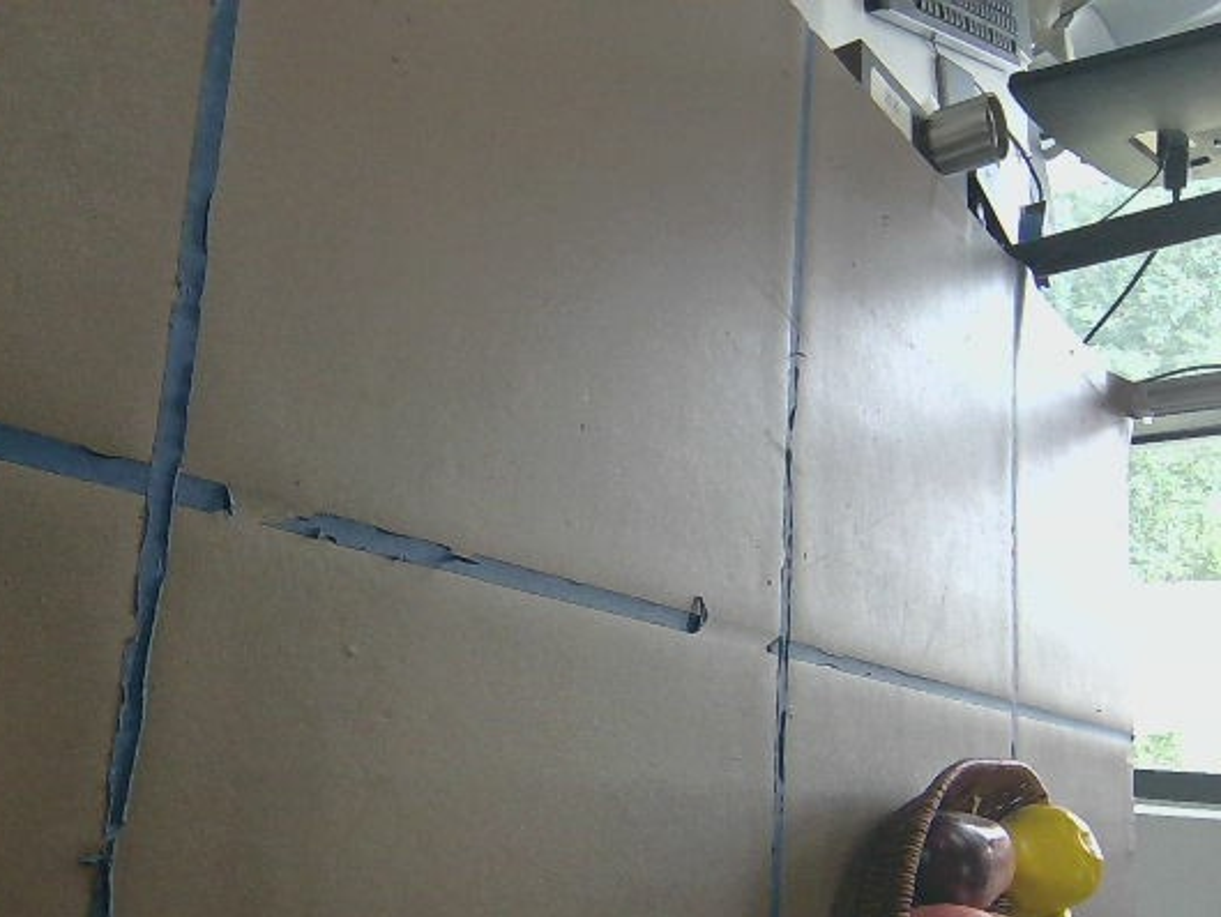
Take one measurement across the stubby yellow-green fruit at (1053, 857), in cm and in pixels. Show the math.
True size ~ 7.2 cm
Endpoints: (1050, 806), (1057, 914)
Apparent size = sqrt((1057 - 1050)**2 + (914 - 806)**2) = 108 px
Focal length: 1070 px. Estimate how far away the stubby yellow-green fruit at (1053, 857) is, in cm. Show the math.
Distance = focal length * true size / apparent size = 1070 * 7.2 / 108 = 71.3 cm
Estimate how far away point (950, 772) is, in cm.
66.1
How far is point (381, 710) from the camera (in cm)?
38.3
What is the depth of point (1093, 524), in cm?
109.9
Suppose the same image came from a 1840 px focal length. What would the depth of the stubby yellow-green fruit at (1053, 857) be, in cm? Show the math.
Distance = focal length * true size / apparent size = 1840 * 7.2 / 108 = 122.7 cm
